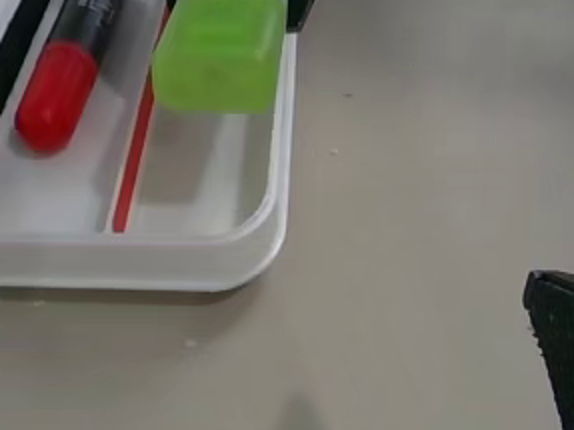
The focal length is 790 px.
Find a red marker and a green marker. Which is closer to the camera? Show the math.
Red marker: at (85, 29), depth ≈ 21.1 cm
Green marker: at (227, 25), depth ≈ 16.8 cm
Comparison: 16.8 < 21.1
Closer to the camera: green marker
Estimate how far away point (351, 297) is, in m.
0.167
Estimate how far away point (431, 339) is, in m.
0.158
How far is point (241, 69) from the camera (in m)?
0.164
